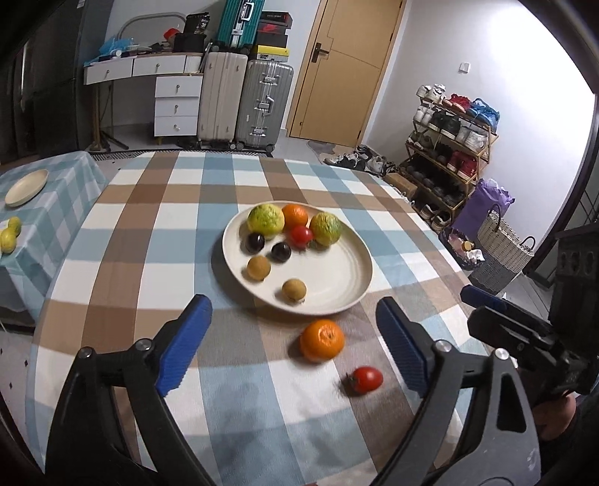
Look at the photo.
The spot at (340, 282) lies at roughly 32.1 cm from the camera.
The estimated depth of the spot at (327, 102) from the camera is 240.8 cm.
Along the camera's viewing axis, the spot at (483, 224) is 102.4 cm out.
Relative to the camera, the spot at (144, 335) sits at a depth of 19.0 cm.
